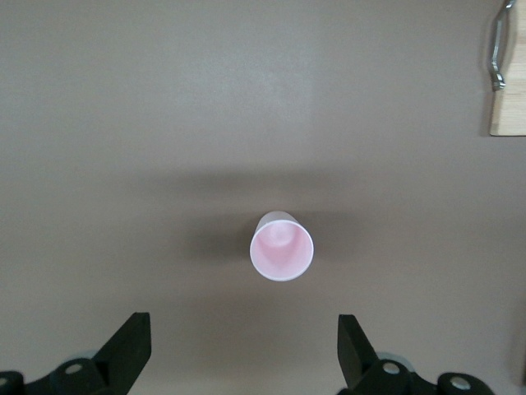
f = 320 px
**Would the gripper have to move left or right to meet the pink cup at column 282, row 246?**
right

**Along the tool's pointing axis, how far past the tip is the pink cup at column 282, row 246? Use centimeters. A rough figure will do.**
30

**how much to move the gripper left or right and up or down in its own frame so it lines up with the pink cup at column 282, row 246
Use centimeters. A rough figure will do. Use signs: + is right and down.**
3, 3

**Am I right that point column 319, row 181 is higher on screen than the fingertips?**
yes

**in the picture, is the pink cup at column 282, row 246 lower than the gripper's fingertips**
no

